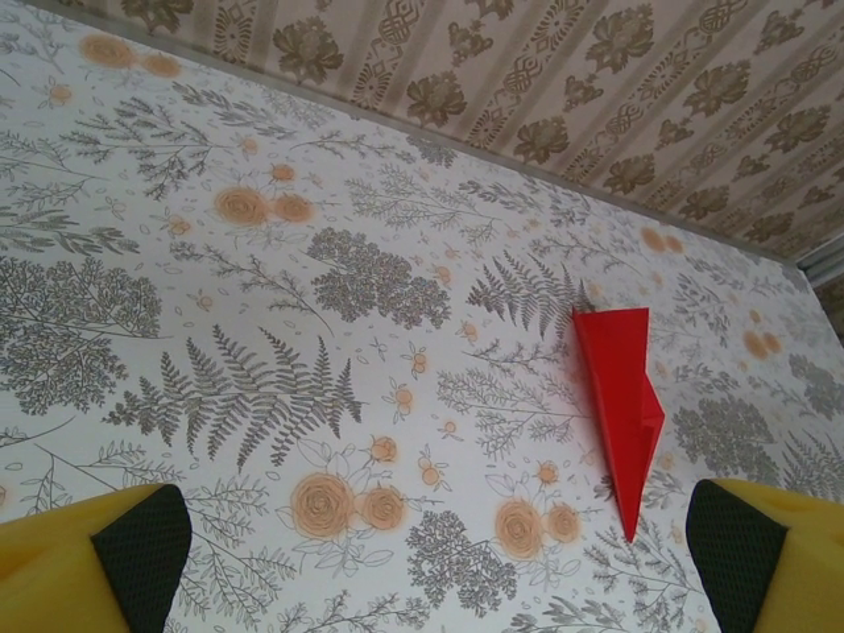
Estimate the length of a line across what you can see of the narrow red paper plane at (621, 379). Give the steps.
Physical span ≈ 16.6 cm
Opposite edges: (610, 311), (641, 497)
Apparent span = √((641 − 610)² + (497 − 311)²) = 189 px
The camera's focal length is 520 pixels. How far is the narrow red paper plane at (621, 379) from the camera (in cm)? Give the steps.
Distance from the camera = focal length × physical span / apparent span = 520 × 16.6 / 189 = 45.7 cm
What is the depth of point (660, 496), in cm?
44.9
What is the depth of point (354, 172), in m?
0.484
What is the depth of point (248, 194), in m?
0.420
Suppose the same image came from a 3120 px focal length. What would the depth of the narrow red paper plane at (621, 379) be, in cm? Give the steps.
Distance from the camera = focal length × physical span / apparent span = 3120 × 16.6 / 189 = 274.0 cm
